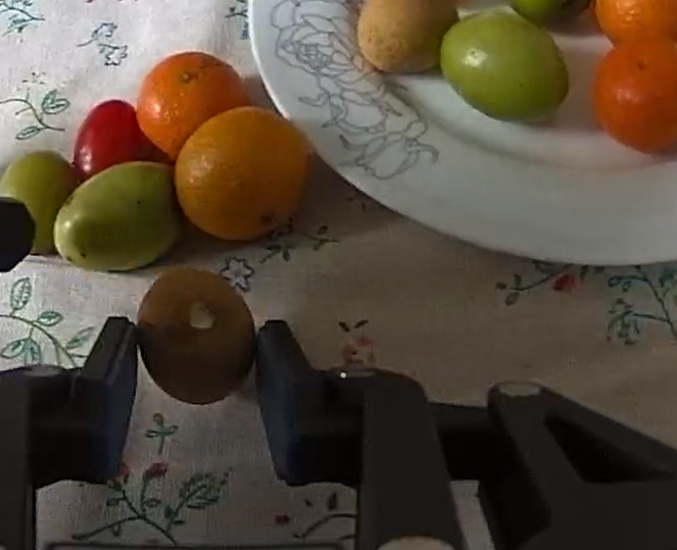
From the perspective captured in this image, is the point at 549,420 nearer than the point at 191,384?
Yes

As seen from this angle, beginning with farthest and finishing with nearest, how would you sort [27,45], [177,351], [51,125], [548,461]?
[27,45], [51,125], [177,351], [548,461]

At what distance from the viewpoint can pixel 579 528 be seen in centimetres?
6.7

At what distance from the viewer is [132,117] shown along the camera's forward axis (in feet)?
0.70

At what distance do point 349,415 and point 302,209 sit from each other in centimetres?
10.8

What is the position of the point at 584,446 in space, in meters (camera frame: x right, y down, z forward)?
(0.029, 0.021, 0.085)

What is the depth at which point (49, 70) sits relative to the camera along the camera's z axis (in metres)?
0.25

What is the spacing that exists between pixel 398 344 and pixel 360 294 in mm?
17

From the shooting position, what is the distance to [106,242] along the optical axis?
18.9 cm

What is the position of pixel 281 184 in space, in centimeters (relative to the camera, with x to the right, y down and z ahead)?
(-1.4, -2.2, 18.5)

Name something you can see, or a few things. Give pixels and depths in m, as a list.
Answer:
- brown fruit (198, 341): 0.142 m

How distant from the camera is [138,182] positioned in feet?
0.62

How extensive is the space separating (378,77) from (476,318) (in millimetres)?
77

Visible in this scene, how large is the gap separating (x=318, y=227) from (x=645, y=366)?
9.1cm

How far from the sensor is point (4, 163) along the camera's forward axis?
23.2 cm

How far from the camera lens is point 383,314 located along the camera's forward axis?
0.610 ft

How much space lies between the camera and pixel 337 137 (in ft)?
0.65

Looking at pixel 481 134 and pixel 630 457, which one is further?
pixel 481 134
